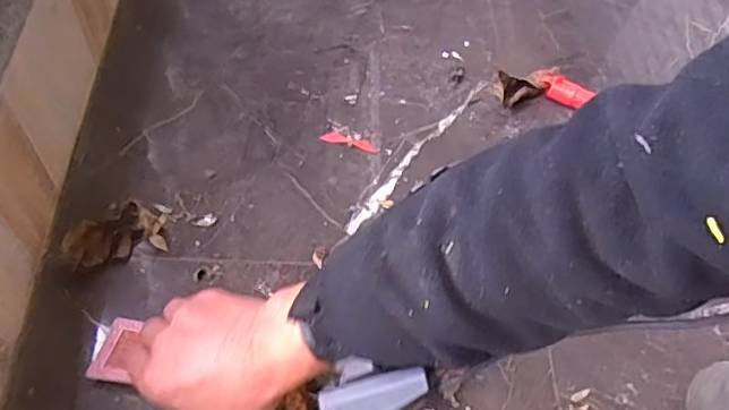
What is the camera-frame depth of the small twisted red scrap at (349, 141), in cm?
65.2
